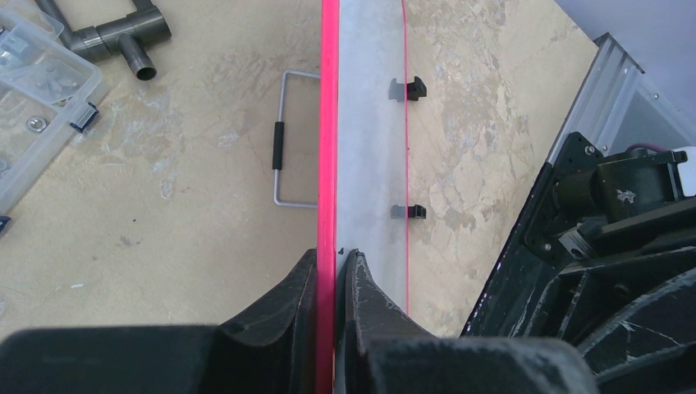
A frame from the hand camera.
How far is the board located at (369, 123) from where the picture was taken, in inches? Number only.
6.9

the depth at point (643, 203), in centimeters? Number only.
36.5

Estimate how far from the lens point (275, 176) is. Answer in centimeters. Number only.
37.9

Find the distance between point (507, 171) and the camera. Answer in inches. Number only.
19.1

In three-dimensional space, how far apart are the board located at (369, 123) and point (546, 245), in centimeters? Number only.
40.2

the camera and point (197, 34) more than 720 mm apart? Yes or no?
No.

